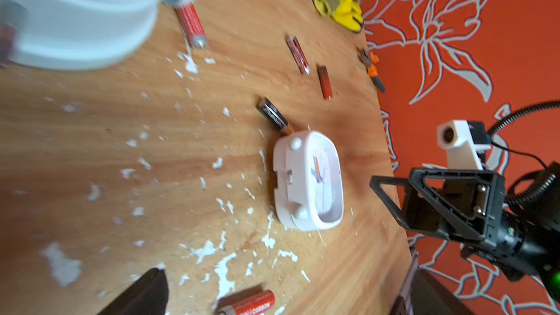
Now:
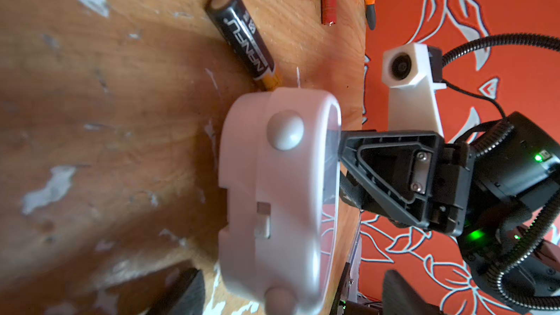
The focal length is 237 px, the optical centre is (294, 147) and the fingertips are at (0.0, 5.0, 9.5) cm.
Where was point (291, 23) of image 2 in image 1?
[300, 103]
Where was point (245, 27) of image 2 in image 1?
[271, 110]
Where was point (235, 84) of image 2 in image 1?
[272, 134]
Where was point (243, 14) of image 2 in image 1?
[270, 105]
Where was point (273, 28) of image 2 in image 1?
[289, 108]
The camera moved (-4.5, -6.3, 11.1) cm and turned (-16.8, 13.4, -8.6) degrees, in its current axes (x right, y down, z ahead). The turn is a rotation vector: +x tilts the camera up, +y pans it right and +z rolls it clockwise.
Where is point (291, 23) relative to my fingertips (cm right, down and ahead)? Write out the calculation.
Same point in image 1: (300, 103)
Lens distortion: small
Without the rotation = (300, 103) rotated by (16.8, -13.4, 8.6) degrees = (254, 20)
Disparity in x = 254 − 291 = -37 px
Pixels from centre = 254 − 294 = -40 px
Depth = (focal length × move right − pixels from centre × move ahead) / disparity = (237 × (-4.5) − (-40) × 11.1) / (-37) = (-1066.5 − (-444)) / (-37) = -622.5 / (-37) = 16.8 cm
Right of the camera ≈ -0.2 cm
Down from the camera ≈ -8.3 cm
Offset = (right, down, depth) − fingertips = (-0.2, -8.3, 16.8) − (0.0, 5.0, 9.5) = (-0.2, -13.3, 7.3) cm
Between the fingers? no
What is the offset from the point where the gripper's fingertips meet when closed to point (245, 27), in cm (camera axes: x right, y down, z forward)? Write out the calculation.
Same point in image 1: (271, 110)
Lens distortion: small
Without the rotation = (271, 110) rotated by (16.8, -13.4, 8.6) degrees = (220, 21)
Disparity in x = 220 − 245 = -25 px
Pixels from centre = 220 − 294 = -74 px
Depth = (focal length × move right − pixels from centre × move ahead) / disparity = (237 × (-4.5) − (-74) × 11.1) / (-25) = (-1066.5 − (-821.4)) / (-25) = -245.1 / (-25) = 9.8 cm
Right of the camera ≈ -2.1 cm
Down from the camera ≈ -4.7 cm
Offset = (right, down, depth) − fingertips = (-2.1, -4.7, 9.8) − (0.0, 5.0, 9.5) = (-2.1, -9.7, 0.3) cm
Between the fingers? no
